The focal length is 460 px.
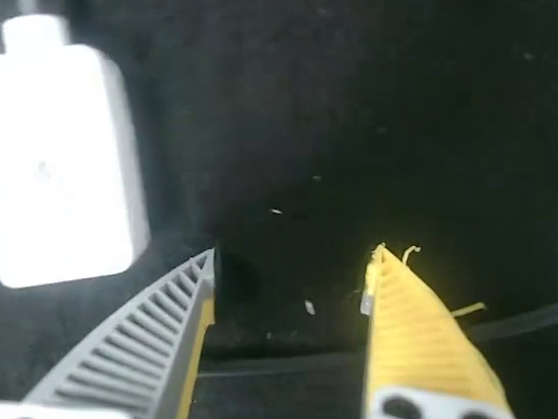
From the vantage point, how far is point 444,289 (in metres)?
0.13

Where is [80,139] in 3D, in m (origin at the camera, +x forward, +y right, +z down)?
(0.104, -0.046, -0.016)

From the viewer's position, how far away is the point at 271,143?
4.87 inches

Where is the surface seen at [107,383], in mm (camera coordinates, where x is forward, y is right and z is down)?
(80, -30, 30)

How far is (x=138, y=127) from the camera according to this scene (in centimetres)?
12.1

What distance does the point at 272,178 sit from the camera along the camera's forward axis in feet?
0.41

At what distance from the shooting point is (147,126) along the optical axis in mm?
121

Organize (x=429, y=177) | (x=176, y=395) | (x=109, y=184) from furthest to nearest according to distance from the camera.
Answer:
(x=429, y=177) → (x=109, y=184) → (x=176, y=395)

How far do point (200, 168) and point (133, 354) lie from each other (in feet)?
0.17

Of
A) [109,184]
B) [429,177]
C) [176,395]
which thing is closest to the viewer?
[176,395]

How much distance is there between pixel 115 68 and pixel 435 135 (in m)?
0.09

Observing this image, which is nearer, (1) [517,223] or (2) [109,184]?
(2) [109,184]

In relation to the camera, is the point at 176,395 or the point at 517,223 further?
the point at 517,223

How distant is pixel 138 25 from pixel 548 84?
0.359 ft

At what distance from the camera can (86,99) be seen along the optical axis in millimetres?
103

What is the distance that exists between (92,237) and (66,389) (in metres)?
0.04

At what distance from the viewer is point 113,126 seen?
0.11m

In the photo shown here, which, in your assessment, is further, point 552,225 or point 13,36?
point 552,225

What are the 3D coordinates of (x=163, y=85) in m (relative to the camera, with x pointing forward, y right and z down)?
(0.120, -0.031, -0.033)

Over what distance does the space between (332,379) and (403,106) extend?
0.08 meters

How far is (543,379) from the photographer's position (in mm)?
137

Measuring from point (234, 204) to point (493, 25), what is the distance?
3.28 inches

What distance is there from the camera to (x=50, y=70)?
0.10m
